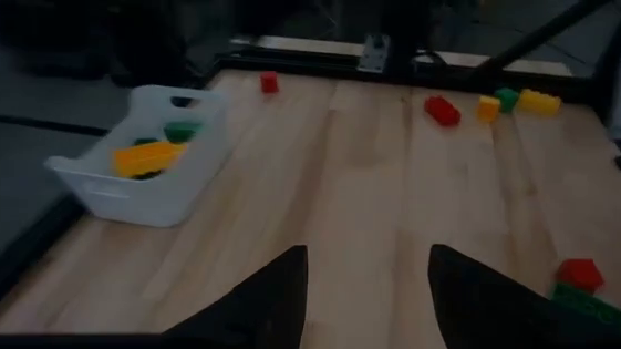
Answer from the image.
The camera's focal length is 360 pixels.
In its own frame, the gripper should go toward the red block at (577, 273) by 9.1 inches right and 5.3 inches down.
Expressed in the hand's own frame, the displacement to the green block at (572, 298) is 8.5 inches right, 6.0 inches down and 7.8 inches forward.
